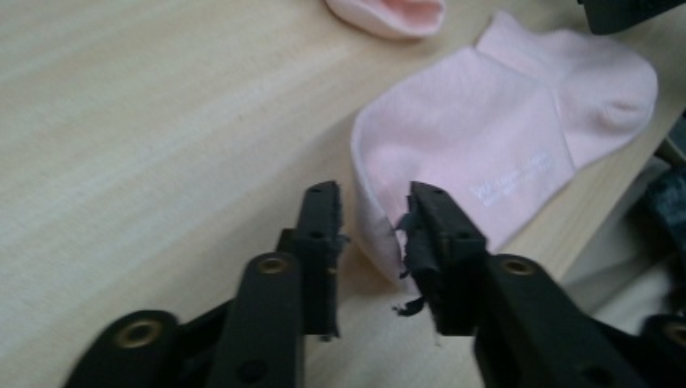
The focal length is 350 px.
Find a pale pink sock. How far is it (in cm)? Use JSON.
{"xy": [458, 133], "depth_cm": 14.6}
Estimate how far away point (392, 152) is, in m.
0.120
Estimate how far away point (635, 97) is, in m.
0.167
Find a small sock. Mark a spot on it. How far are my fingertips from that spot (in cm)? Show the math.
Where the fingertips would meet: pixel (373, 217), depth ≈ 11.4 cm
Small sock: pixel (397, 20), depth ≈ 15.9 cm
Ahead = object depth − fingertip depth = 15.9 − 11.4 = 4.5 cm
Right of the fingertips ≈ 1.5 cm
Down from the fingertips ≈ -8.7 cm
Distance = √(ahead² + right² + down²) = √(4.5² + 1.5² + (-8.7)²) = 9.9 cm
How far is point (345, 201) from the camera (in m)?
0.130
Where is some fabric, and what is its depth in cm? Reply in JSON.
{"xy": [487, 128], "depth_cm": 15.3}
